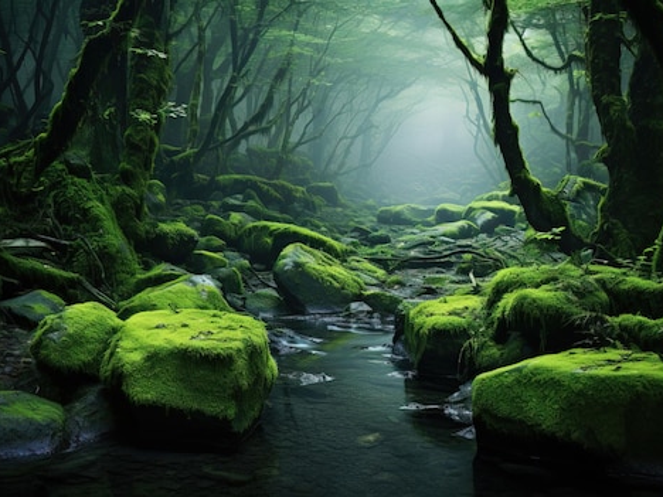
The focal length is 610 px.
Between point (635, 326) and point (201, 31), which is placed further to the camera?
point (201, 31)

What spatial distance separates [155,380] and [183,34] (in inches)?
1097

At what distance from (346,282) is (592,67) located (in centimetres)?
634

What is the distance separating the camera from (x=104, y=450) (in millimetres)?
4644

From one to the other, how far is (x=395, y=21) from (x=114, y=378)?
1157 inches

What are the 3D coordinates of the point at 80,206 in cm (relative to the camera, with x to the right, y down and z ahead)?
(-391, -66, 953)

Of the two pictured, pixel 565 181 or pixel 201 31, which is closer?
pixel 565 181

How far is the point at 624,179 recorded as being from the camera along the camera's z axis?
29.0 feet

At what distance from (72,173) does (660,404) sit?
9.13m

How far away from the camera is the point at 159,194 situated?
1705 cm

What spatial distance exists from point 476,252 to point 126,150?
22.4 feet

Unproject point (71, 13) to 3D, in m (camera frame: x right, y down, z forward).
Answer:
(-11.37, -10.30, 26.83)

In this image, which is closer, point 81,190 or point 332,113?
point 81,190

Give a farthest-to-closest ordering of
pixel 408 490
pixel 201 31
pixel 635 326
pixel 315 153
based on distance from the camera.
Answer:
1. pixel 315 153
2. pixel 201 31
3. pixel 635 326
4. pixel 408 490

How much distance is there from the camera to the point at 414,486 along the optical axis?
4371mm

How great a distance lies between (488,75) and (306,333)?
5.04 m

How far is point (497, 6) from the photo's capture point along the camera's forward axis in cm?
812

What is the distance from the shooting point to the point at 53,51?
75.3ft

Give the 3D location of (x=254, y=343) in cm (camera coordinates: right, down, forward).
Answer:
(-69, 84, 540)

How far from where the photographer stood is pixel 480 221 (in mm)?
24991

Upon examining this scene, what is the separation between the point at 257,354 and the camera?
5.38 metres

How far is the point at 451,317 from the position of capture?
7.50 m

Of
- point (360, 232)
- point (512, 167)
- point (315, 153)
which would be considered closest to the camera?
point (512, 167)
